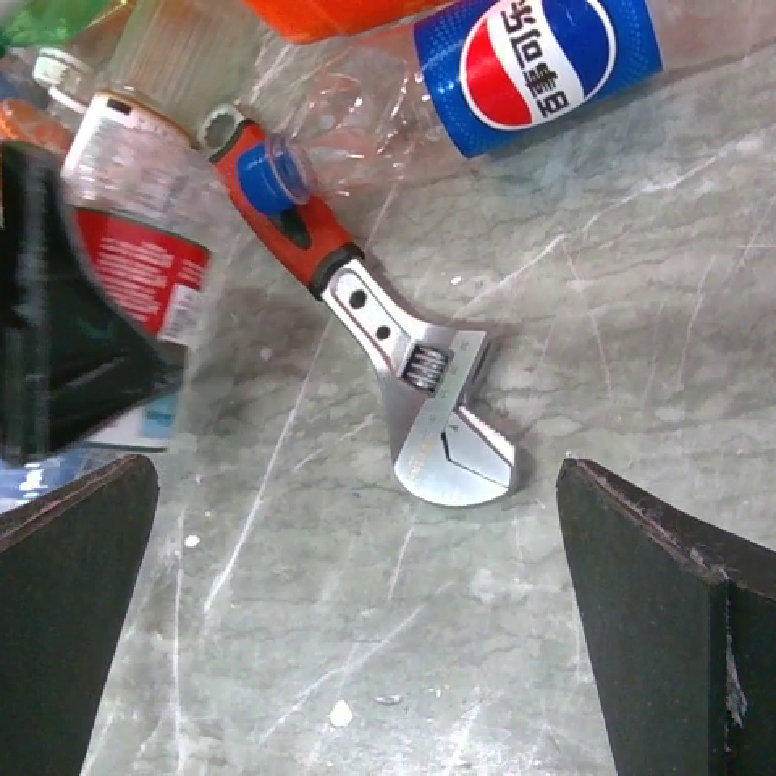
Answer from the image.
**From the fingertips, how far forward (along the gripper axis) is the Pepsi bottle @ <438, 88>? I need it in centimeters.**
16.2 centimeters.

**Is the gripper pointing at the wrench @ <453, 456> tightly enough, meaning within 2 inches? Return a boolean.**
False

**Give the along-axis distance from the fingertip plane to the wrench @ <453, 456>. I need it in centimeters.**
6.8 centimeters.

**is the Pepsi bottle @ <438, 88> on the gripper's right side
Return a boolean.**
True

